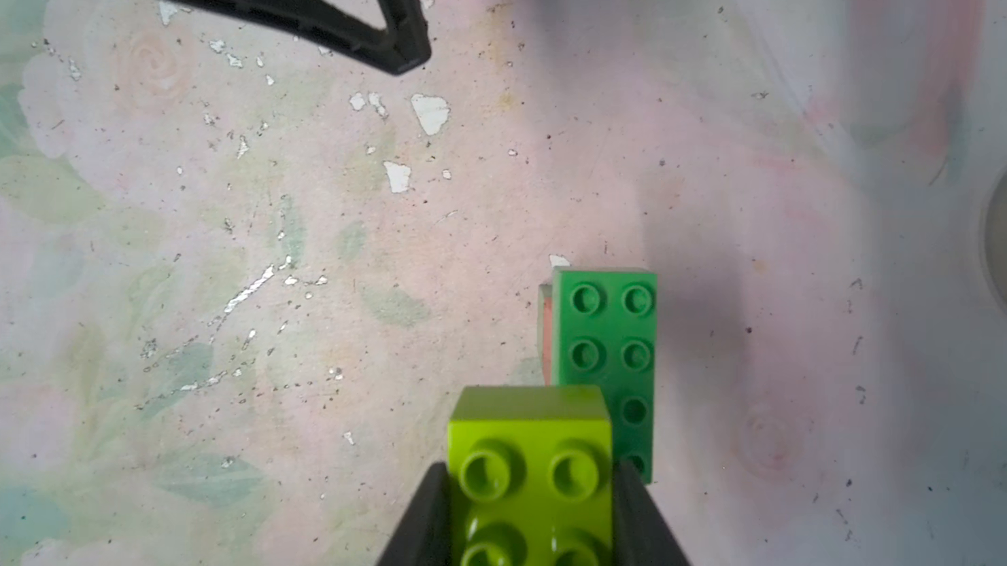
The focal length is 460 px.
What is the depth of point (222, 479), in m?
0.235
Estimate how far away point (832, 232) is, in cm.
25.0
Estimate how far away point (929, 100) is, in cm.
25.4
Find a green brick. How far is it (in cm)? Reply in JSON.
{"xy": [528, 435], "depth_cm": 8.2}
